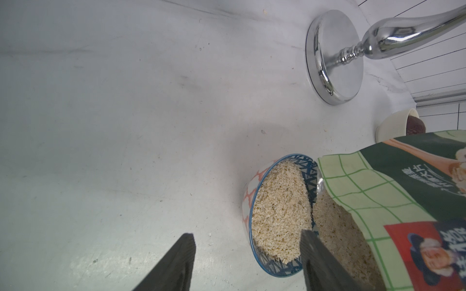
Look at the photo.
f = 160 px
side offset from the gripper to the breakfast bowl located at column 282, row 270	4.5 cm right
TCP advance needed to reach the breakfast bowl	3.4 cm
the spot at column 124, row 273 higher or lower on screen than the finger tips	lower
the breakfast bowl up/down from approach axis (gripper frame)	9.7 cm down
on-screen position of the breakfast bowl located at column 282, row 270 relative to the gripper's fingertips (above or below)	below
